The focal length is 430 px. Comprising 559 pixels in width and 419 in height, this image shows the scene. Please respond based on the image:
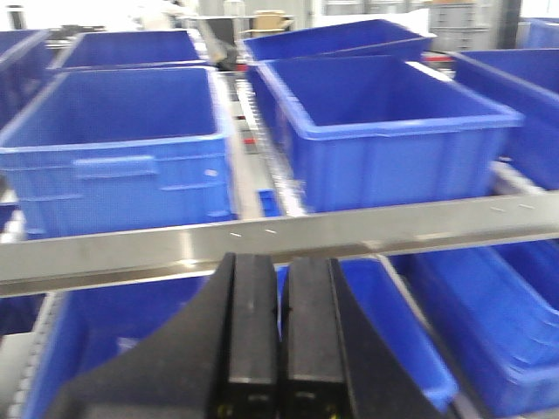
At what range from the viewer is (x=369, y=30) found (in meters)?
1.295

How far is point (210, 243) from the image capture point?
667 mm

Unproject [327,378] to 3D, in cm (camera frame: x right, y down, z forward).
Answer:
(1.0, 3.2, 7.3)

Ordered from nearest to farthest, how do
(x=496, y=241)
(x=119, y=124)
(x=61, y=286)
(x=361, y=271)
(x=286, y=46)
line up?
(x=61, y=286)
(x=496, y=241)
(x=119, y=124)
(x=361, y=271)
(x=286, y=46)

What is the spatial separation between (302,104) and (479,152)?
0.487 metres

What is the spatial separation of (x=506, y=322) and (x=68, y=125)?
101.1cm

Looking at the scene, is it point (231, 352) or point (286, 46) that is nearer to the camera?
point (231, 352)

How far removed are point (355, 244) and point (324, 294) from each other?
65.7 cm

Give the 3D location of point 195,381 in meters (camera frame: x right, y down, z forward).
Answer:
(-0.011, 0.029, 0.066)

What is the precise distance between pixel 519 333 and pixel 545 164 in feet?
1.159

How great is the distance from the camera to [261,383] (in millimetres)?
76

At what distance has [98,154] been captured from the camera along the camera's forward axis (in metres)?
0.605

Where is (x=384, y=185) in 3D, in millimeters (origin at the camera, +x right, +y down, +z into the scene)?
(189, -8, 711)

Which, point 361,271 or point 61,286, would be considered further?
point 361,271

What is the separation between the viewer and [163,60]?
1.337 meters

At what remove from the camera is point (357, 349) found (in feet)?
0.261

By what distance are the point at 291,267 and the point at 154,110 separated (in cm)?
97.1

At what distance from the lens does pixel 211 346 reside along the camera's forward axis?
0.077m

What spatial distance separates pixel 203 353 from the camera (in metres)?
0.074

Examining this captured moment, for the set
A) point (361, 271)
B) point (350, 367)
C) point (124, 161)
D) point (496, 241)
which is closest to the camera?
point (350, 367)

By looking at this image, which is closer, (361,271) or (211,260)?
(211,260)

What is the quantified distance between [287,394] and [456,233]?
76.3cm

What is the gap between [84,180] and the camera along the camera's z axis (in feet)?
2.028
